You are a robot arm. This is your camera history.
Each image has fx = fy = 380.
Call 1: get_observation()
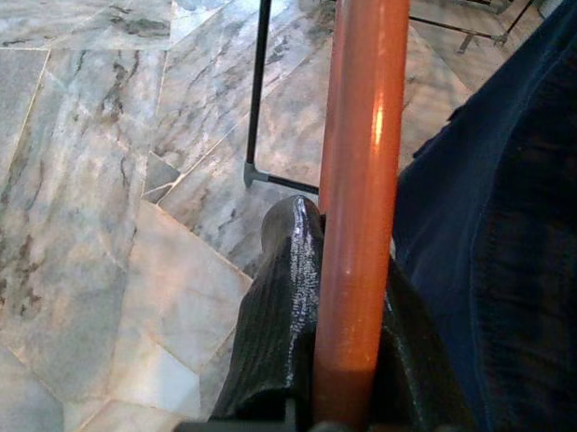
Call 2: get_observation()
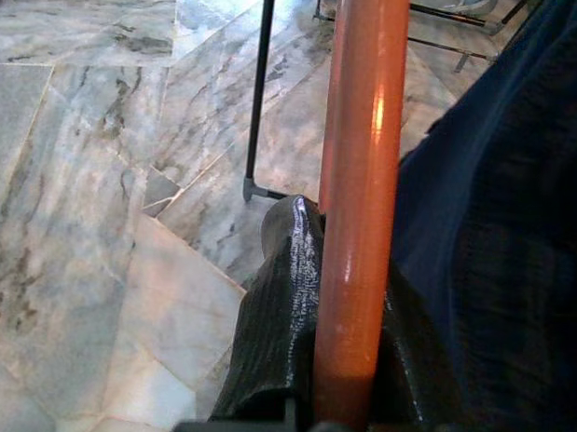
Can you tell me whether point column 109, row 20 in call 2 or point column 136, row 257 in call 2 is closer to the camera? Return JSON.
{"answer": "point column 136, row 257 in call 2"}

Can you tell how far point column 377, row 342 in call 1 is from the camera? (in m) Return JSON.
{"answer_m": 0.057}

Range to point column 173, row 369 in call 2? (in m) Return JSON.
{"answer_m": 0.710}

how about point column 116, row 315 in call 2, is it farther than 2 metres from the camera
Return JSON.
{"answer": false}

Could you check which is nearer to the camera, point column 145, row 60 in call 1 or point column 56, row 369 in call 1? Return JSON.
{"answer": "point column 56, row 369 in call 1"}

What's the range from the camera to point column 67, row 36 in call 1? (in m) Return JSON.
{"answer_m": 0.997}

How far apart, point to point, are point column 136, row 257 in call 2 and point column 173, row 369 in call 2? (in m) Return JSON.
{"answer_m": 0.241}

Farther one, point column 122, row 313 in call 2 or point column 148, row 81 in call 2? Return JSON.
{"answer": "point column 148, row 81 in call 2"}

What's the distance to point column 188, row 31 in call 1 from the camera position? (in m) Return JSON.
{"answer_m": 1.024}

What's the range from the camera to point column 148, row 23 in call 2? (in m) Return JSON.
{"answer_m": 1.076}

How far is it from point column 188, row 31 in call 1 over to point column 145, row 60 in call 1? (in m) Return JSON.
{"answer_m": 0.149}

